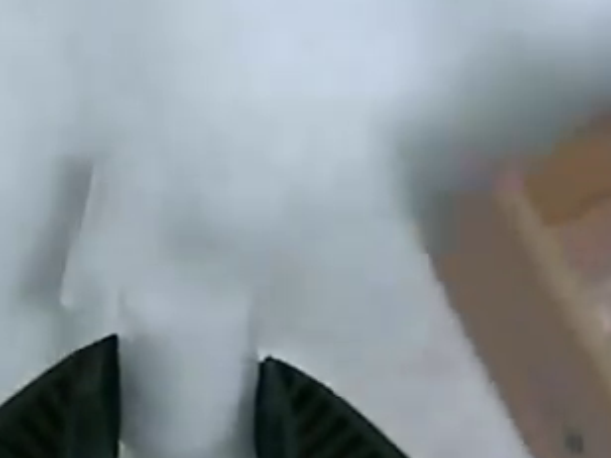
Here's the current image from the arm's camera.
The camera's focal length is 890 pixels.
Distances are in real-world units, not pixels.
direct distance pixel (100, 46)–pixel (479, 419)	14.5 cm
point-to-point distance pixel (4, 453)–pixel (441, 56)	18.4 cm
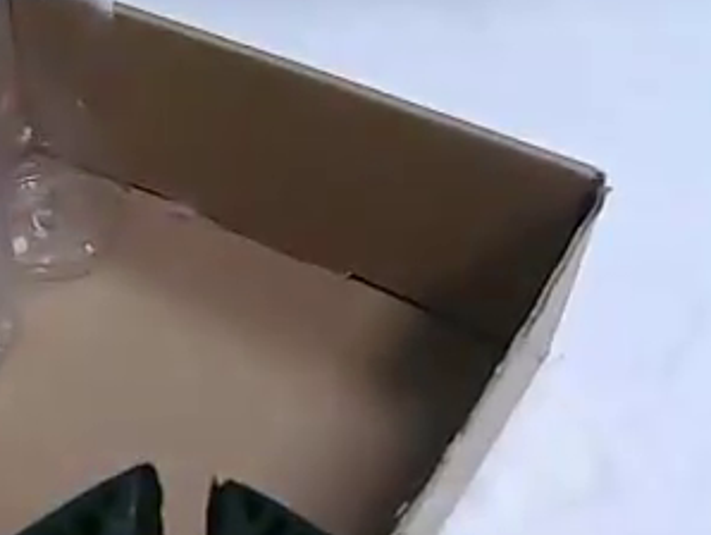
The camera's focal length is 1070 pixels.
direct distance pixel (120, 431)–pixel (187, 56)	9.4 cm
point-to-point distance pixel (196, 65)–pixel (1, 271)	7.2 cm
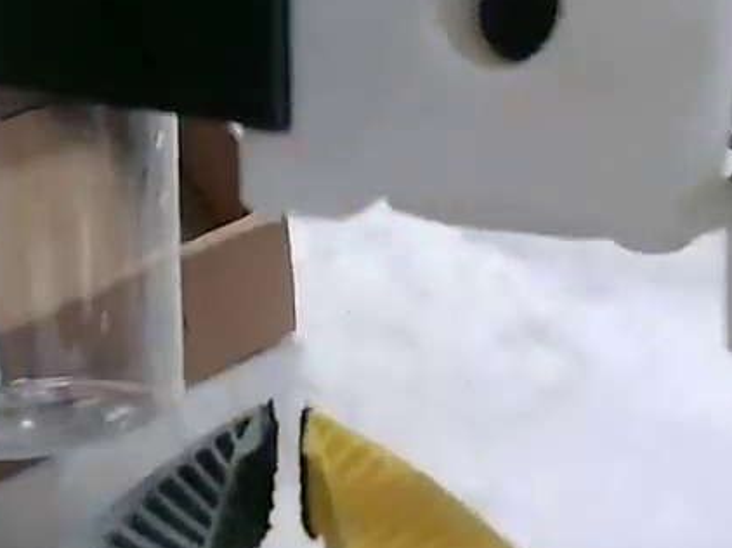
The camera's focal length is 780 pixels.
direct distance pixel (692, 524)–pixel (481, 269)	9.8 cm
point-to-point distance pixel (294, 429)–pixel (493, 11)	17.2 cm
